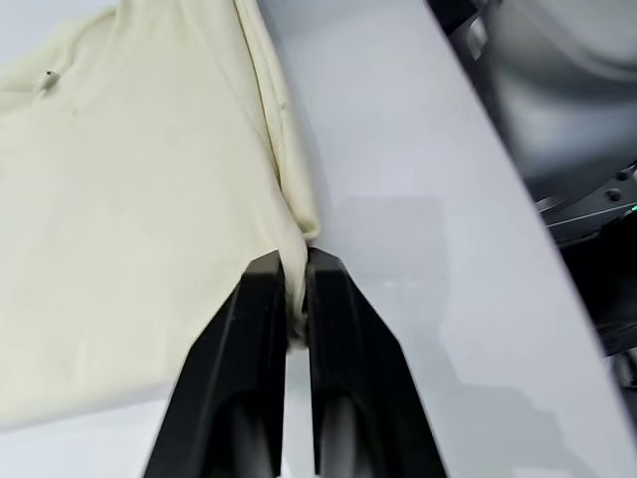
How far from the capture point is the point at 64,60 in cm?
18.5

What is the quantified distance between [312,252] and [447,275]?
0.198ft

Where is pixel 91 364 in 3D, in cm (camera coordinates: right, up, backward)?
(-9.0, -4.5, -12.0)

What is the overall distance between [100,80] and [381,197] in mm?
179

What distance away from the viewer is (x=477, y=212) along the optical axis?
0.12 metres

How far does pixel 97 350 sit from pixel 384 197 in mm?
132

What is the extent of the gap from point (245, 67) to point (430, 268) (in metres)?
0.12

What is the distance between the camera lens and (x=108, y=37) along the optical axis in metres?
0.18

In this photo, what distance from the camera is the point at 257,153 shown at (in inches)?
4.54

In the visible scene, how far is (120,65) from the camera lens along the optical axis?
0.17m

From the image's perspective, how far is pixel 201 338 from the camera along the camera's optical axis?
64 mm

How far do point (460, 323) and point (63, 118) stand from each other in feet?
0.77

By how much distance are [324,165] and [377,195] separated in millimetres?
27

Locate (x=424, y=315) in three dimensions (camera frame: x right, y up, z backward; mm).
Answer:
(40, -23, -111)

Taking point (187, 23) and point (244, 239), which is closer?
point (244, 239)

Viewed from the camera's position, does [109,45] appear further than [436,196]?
Yes

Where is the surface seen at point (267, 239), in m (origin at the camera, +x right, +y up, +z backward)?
(-0.017, 0.004, -0.103)

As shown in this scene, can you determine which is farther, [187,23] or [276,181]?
[187,23]

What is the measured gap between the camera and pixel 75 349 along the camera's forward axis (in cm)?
12.3

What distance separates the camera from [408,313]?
0.11 m

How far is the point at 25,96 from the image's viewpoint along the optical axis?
7.22 inches
